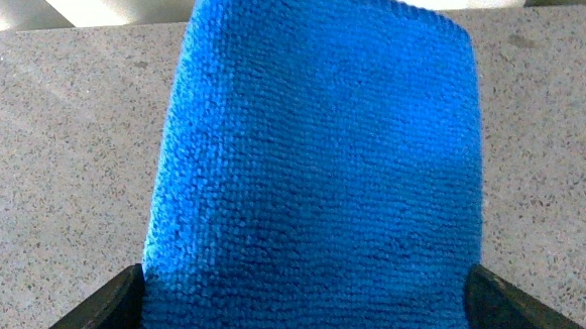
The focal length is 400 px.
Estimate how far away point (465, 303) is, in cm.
9.7
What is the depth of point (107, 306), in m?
0.080
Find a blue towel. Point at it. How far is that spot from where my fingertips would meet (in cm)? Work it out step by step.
Where the fingertips would meet: at (298, 280), depth: about 10.2 cm
Blue towel: at (315, 149), depth: about 10.5 cm
Forward = object depth - fingertip depth = 10.5 - 10.2 = 0.3 cm
Right of the fingertips: about 0.5 cm
Down from the fingertips: about -3.3 cm
Total distance = sqrt(forward^2 + right^2 + down^2) = sqrt(0.3^2 + 0.5^2 + (-3.3)^2) = 3.4 cm
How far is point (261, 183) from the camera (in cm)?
9.6
